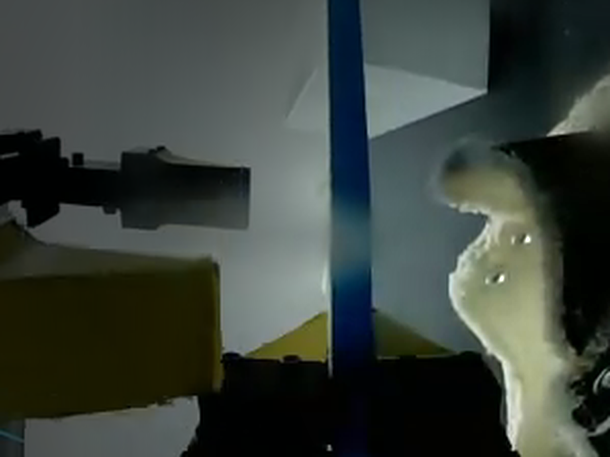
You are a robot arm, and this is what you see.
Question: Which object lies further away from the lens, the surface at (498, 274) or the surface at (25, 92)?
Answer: The surface at (25, 92) is the farther one.

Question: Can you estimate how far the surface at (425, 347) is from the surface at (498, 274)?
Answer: approx 3 inches

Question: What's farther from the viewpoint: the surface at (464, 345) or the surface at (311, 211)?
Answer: It's the surface at (311, 211).

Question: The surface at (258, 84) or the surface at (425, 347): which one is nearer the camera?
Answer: Going with the surface at (425, 347).

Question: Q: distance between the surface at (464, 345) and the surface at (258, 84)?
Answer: ~54 inches

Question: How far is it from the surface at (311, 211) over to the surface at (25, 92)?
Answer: About 50 inches apart.

